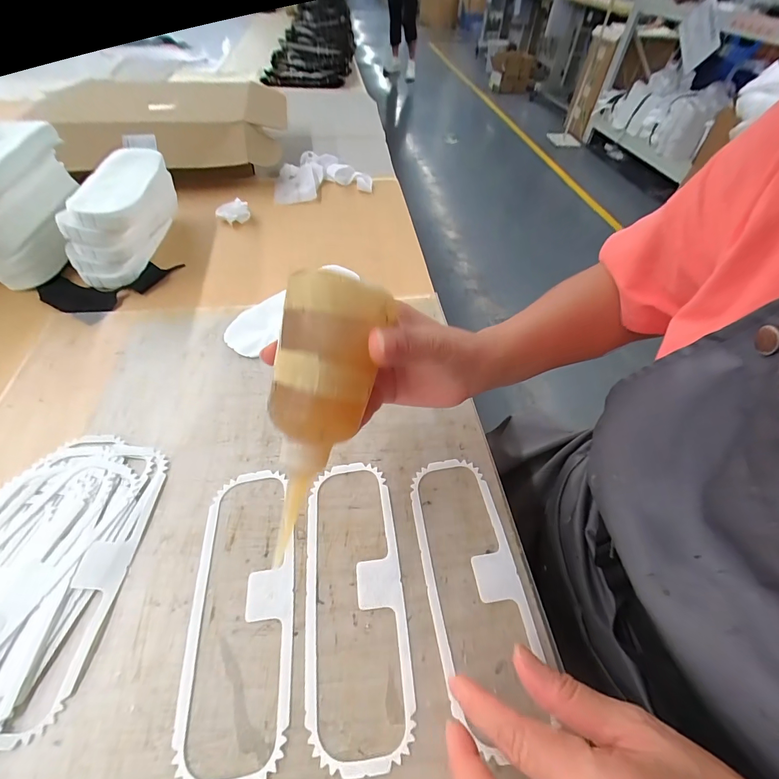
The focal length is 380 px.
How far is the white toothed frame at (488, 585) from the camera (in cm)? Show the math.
Opposite edges: (440, 460), (505, 764)
Physical span: about 23.1 cm
Apparent span = sqrt((505 - 440)^2 + (764 - 460)^2) = 311 px
Depth = focal length * physical span / apparent span = 380 * 23.1 / 311 = 28.2 cm
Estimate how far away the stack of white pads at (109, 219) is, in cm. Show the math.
Opposite edges: (165, 162), (71, 266)
Physical span: about 18.3 cm
Apparent span = sqrt((165 - 71)^2 + (266 - 162)^2) = 140 px
Depth = focal length * physical span / apparent span = 380 * 18.3 / 140 = 49.7 cm
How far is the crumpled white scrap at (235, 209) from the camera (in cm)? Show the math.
Opposite edges: (215, 212), (251, 212)
Physical span: about 5.5 cm
Apparent span = 251 - 215 = 36 px
Depth = focal length * physical span / apparent span = 380 * 5.5 / 36 = 58.1 cm
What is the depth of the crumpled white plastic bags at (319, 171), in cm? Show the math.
Opposite edges: (274, 194), (372, 180)
Physical span: about 18.0 cm
Apparent span = sqrt((372 - 274)^2 + (194 - 180)^2) = 99 px
Depth = focal length * physical span / apparent span = 380 * 18.0 / 99 = 69.1 cm
